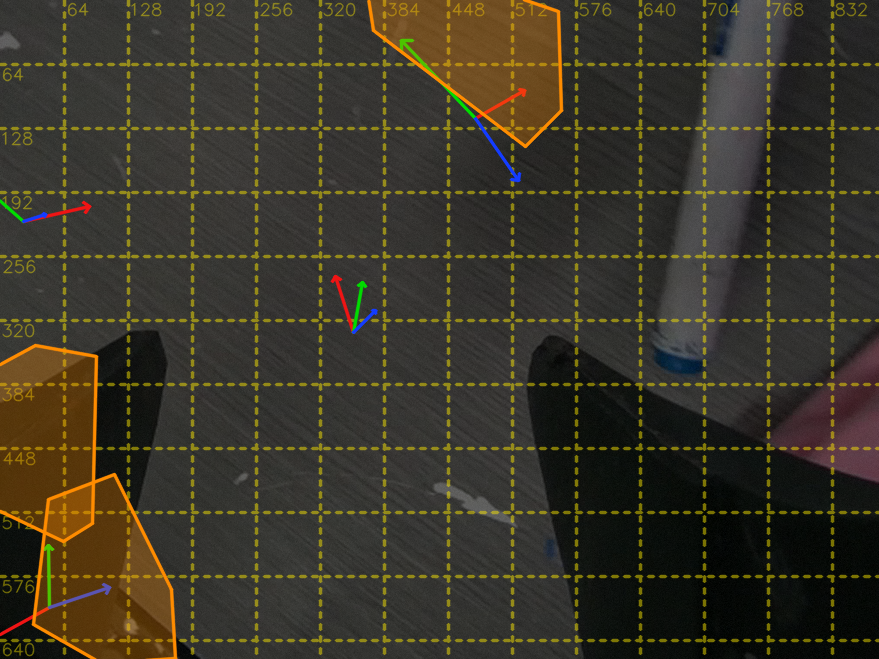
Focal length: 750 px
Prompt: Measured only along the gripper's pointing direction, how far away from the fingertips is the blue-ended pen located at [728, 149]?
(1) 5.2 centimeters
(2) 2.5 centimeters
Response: (1) 5.2 centimeters

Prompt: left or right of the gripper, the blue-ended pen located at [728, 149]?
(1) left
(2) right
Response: (2) right

